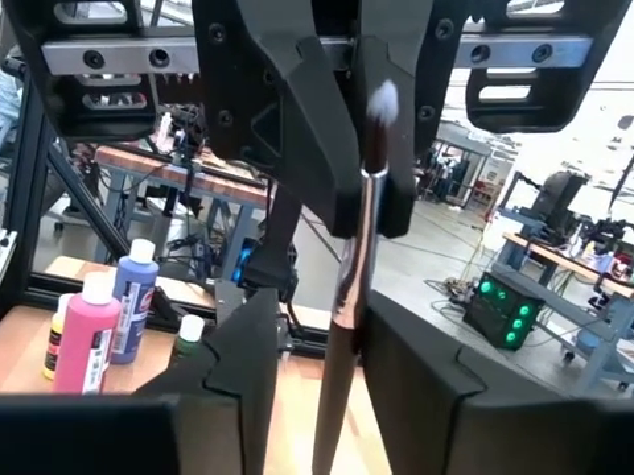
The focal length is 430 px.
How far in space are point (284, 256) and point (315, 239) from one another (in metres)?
4.116

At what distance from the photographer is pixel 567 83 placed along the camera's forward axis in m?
0.155

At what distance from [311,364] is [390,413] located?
2.111 ft

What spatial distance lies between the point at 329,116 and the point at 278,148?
0.120 ft

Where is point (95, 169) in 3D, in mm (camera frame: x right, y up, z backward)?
(-962, 296, -1782)

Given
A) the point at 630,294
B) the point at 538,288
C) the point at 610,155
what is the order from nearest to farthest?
the point at 630,294 → the point at 538,288 → the point at 610,155

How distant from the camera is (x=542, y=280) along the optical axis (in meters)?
4.096

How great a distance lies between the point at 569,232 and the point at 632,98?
1.426 metres

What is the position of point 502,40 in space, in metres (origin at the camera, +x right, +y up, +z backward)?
(0.058, 0.063, -0.140)

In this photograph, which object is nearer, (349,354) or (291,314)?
(349,354)

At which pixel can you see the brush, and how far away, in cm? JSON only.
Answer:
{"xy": [340, 329], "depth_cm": 9.9}

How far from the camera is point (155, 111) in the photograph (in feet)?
0.495

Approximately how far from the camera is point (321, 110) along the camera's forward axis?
0.288 feet

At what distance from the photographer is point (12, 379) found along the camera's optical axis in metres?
0.451

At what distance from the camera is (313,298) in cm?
324.0

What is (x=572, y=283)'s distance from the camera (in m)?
4.006

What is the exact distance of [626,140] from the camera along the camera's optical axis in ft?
13.030

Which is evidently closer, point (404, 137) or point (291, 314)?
point (404, 137)
